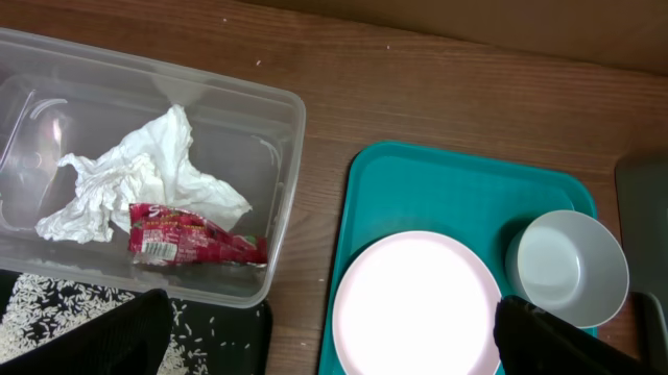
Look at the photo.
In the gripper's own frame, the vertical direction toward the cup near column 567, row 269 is down.
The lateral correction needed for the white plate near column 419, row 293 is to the right.
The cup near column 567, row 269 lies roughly 40.9 centimeters from the fingertips.
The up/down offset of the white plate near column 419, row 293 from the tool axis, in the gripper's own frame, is 19.5 centimeters down.
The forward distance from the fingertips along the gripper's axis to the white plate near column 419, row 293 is 21.3 centimeters.
